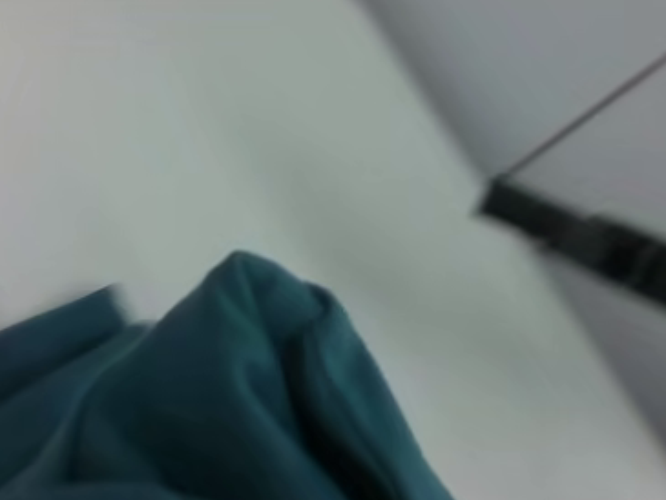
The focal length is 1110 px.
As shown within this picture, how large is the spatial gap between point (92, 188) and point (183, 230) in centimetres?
5.5

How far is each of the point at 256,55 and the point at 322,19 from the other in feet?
0.361

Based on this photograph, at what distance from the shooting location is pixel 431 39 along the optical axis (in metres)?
0.876

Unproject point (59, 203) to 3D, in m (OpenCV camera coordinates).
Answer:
(-0.128, -0.022, 0.515)

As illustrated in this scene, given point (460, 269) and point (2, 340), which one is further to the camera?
point (460, 269)

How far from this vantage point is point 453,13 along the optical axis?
86.2 centimetres

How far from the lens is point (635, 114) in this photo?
808mm

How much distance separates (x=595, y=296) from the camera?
0.841 m

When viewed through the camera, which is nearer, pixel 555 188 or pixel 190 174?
pixel 190 174

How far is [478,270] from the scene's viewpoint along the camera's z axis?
76.6cm

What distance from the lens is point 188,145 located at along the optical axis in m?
0.612

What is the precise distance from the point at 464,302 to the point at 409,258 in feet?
0.163

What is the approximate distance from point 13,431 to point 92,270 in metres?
0.109

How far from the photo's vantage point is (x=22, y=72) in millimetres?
547

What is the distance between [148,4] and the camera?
2.167 feet

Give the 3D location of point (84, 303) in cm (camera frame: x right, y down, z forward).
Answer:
(-10.9, 2.4, 48.3)

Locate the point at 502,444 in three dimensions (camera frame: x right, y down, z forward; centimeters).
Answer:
(10.1, 11.6, 67.0)

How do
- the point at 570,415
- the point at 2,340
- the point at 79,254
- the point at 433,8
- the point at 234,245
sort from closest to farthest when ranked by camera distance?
the point at 2,340, the point at 79,254, the point at 234,245, the point at 570,415, the point at 433,8

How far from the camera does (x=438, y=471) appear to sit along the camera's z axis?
611 mm

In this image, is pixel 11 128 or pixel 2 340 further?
pixel 11 128

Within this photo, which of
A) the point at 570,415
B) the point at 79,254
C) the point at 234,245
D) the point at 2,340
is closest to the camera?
the point at 2,340

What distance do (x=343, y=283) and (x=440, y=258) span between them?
0.116m

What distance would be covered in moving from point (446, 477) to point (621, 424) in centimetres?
22.1
